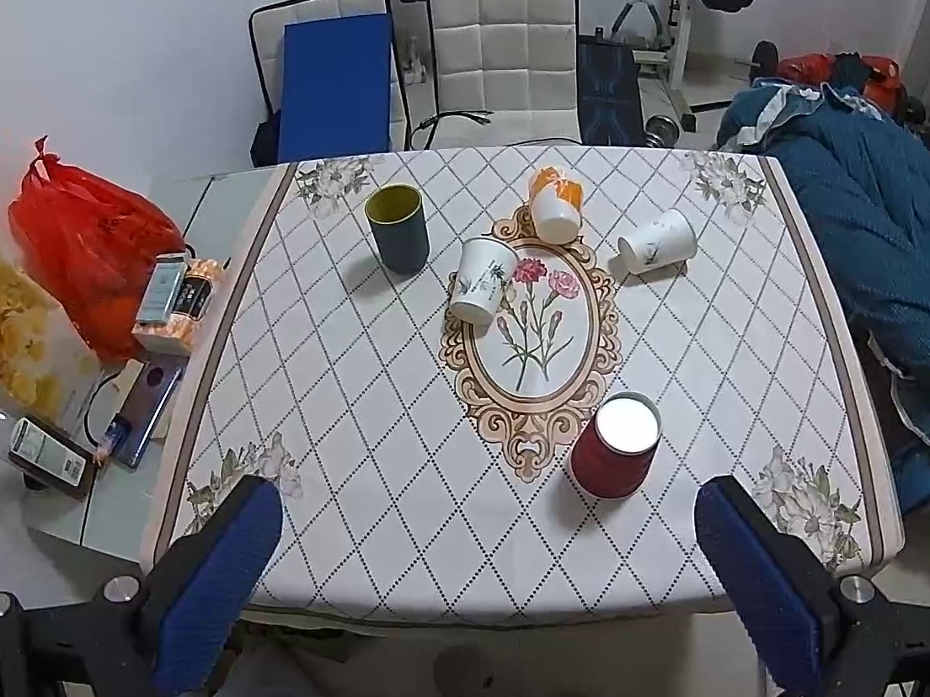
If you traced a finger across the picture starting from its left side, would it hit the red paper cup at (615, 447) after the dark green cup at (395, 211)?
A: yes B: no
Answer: A
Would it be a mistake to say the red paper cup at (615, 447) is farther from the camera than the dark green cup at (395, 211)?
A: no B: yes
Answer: B
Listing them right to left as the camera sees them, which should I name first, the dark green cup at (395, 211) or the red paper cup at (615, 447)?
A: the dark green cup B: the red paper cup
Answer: B
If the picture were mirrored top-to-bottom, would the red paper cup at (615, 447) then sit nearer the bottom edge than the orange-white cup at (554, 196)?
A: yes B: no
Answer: B
